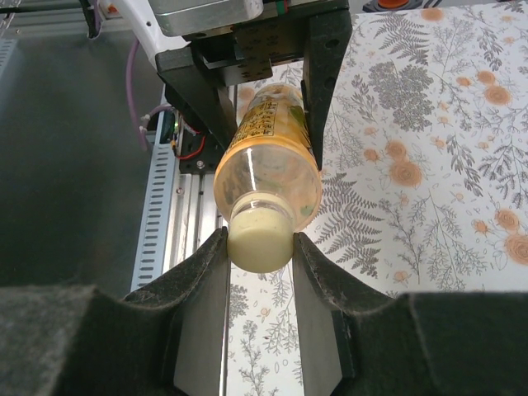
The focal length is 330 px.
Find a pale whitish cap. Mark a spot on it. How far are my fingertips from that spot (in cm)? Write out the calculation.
Where the fingertips would meet: at (261, 238), depth ~ 14.9 cm
Pale whitish cap: at (261, 231), depth ~ 13.5 cm
Ahead = object depth - fingertip depth = 13.5 - 14.9 = -1.4 cm
Right of the fingertips ~ 0.0 cm
Down from the fingertips ~ -0.5 cm
Straight-line distance = sqrt(ahead**2 + right**2 + down**2) = sqrt((-1.4)**2 + 0.0**2 + (-0.5)**2) = 1.5 cm
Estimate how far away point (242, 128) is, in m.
0.20
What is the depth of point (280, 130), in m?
0.18
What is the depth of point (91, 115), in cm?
57.5
